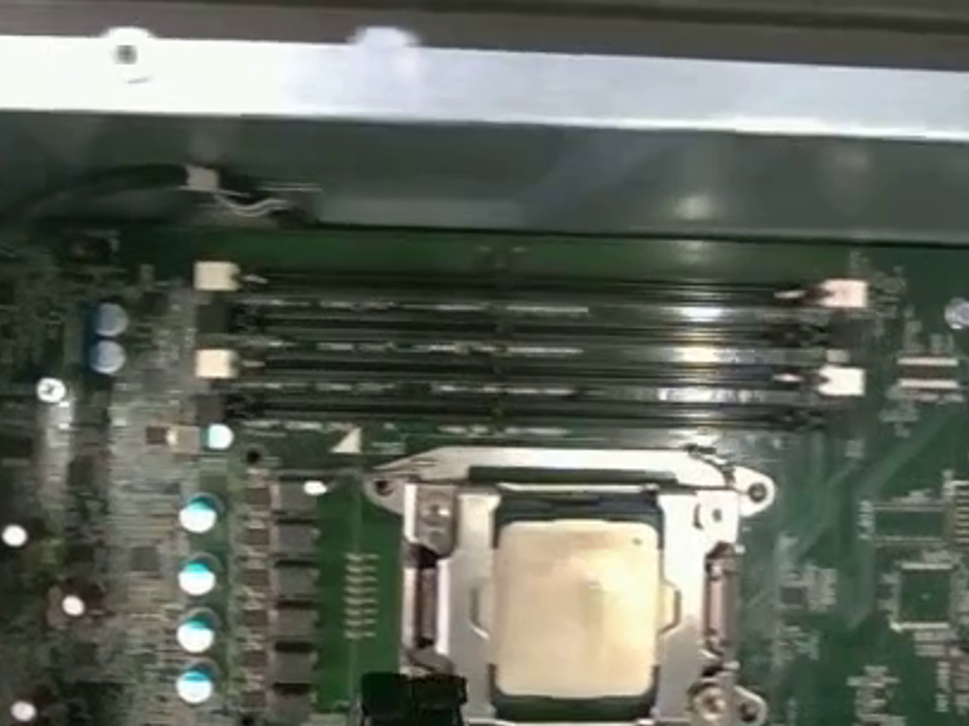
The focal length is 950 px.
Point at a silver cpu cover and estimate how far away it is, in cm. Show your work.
Location: (570, 589)
Edge pixels: (405, 599), (732, 599)
Size in pixels = 732 - 405 = 327 px
Actual size ≈ 8.0 cm
Depth = focal length · actual size / size in pixels = 950 · 8.0 / 327 = 23.2 cm
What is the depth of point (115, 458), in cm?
23.2
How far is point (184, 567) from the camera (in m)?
0.23
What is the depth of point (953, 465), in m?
0.24
